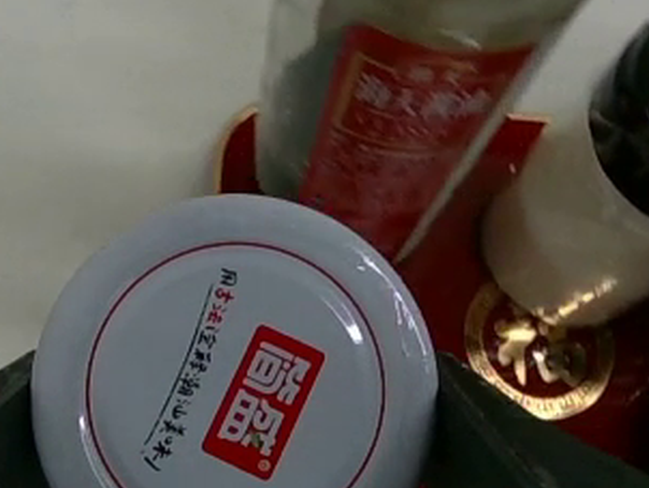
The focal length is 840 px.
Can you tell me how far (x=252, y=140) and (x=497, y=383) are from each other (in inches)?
4.79

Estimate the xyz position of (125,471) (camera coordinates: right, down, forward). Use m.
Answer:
(-0.028, 0.032, 0.115)

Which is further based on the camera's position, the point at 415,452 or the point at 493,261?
the point at 493,261

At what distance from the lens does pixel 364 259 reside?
12.5 centimetres

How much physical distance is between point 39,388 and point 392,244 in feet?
0.488

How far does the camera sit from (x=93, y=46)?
324 millimetres

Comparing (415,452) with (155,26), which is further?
(155,26)

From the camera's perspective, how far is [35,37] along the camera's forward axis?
0.322 metres

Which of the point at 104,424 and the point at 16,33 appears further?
the point at 16,33

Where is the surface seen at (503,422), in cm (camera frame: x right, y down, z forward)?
(2.3, 2.3, 10.7)

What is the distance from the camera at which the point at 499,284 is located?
308mm

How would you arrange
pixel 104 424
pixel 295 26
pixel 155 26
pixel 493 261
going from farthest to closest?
1. pixel 155 26
2. pixel 493 261
3. pixel 295 26
4. pixel 104 424

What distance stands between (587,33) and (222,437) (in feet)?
0.974

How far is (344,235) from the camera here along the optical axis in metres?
0.126

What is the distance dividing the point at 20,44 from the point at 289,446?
25.5cm

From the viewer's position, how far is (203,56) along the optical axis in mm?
329

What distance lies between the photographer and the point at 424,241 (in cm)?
31.2

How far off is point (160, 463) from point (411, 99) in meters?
0.093

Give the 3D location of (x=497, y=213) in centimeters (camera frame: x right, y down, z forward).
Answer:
(6.0, -1.0, 29.9)

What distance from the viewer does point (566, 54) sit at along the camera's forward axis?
1.165 feet

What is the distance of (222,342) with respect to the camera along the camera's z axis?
120 millimetres

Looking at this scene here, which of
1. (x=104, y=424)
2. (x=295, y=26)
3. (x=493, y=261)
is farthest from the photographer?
(x=493, y=261)
